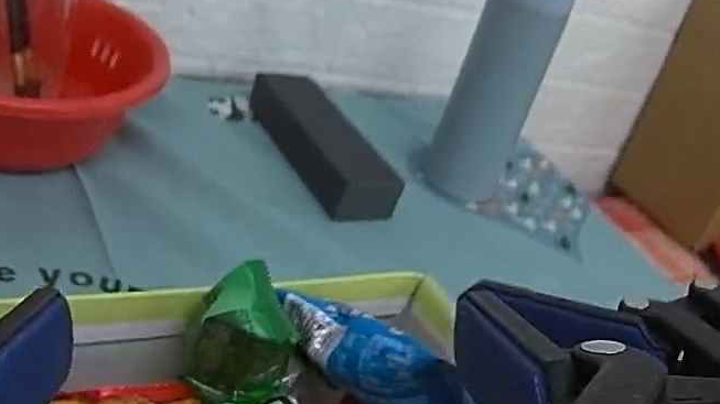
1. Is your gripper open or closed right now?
It's open.
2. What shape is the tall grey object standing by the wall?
A cylinder.
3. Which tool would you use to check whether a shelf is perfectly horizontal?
A spirit level.
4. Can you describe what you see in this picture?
My gripper is over an open box of shiny wrapped packets, with a red bowl, a long dark block and a grey cylinder behind it on a blue-green tablecloth by a white brick wall.
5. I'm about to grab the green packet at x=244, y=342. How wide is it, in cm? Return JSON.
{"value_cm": 4.0}
